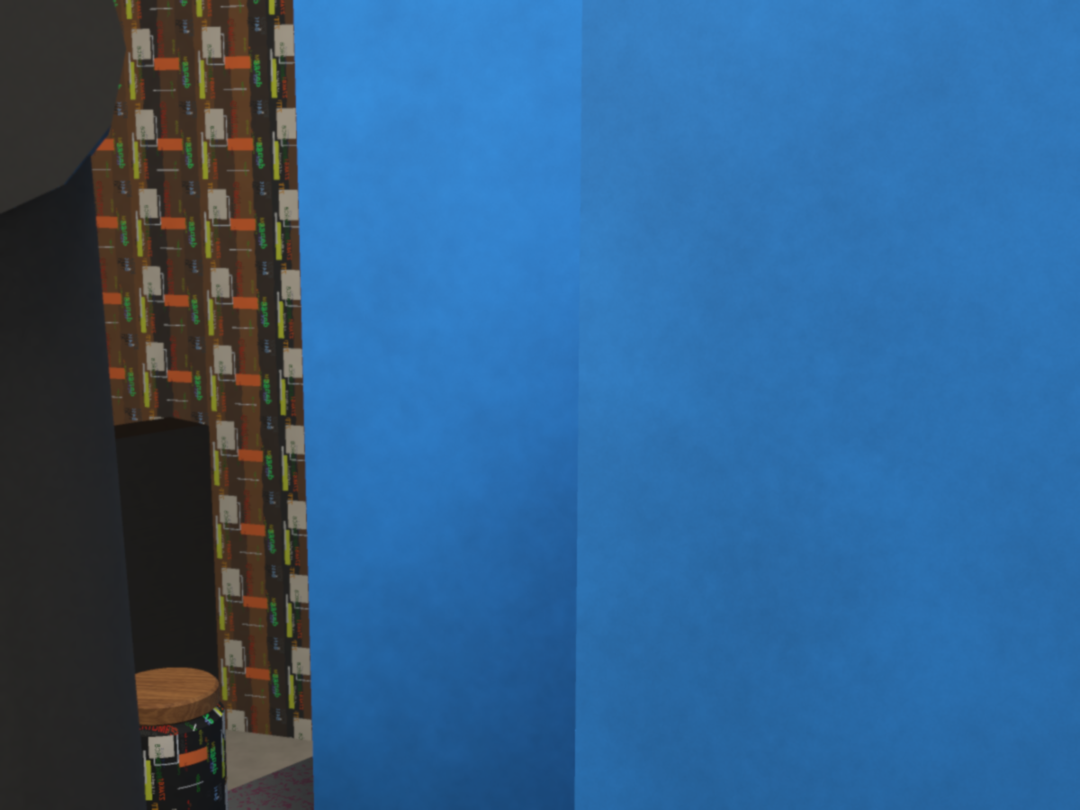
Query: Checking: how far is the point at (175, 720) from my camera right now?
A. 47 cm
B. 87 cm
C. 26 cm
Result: B
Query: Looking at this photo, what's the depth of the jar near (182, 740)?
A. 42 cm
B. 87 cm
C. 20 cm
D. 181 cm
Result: B
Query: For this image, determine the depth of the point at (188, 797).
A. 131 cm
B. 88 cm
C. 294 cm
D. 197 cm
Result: B
